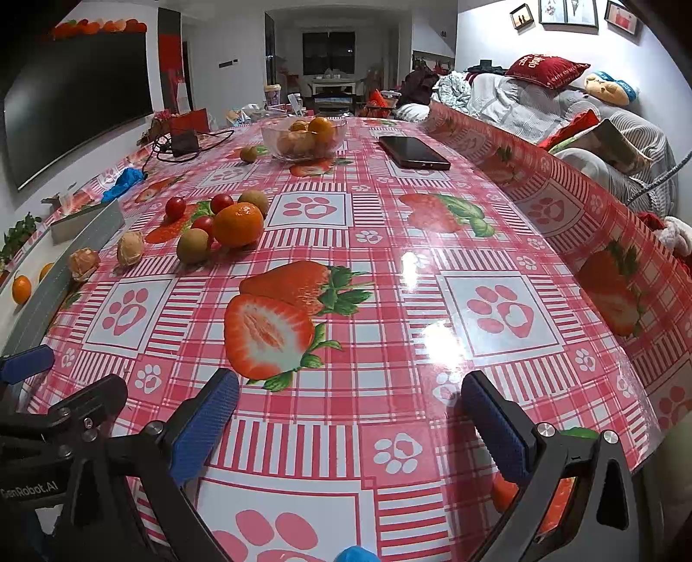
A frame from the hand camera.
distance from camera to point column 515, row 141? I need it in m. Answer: About 0.263 metres from the camera.
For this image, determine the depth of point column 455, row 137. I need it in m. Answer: The depth is 0.425 metres.
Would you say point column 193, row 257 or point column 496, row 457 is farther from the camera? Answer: Probably point column 193, row 257.
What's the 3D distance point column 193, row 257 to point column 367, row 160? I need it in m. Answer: Estimated: 0.266 metres.
